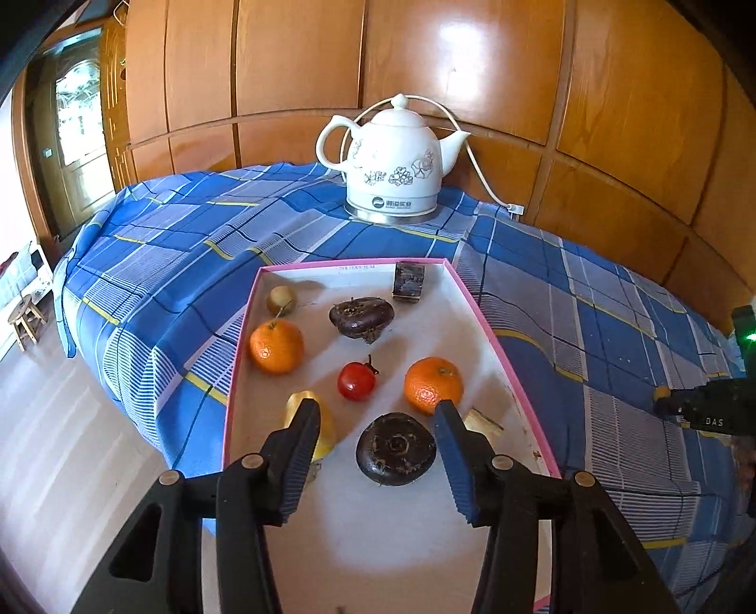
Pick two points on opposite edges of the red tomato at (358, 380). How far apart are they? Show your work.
Actual size ≈ 2.6 cm
Edges: (351, 362), (365, 399)
Size in the image = √((365 − 351)² + (399 − 362)²) = 40 px
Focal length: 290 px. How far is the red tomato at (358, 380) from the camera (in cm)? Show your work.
Distance from the camera = focal length × actual size / size in the image = 290 × 2.6 / 40 = 18.9 cm
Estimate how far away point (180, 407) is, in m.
0.185
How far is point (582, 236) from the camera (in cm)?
46.4
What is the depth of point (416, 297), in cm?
25.9
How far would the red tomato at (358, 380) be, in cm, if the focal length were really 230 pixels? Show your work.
Distance from the camera = focal length × actual size / size in the image = 230 × 2.6 / 40 = 14.9 cm
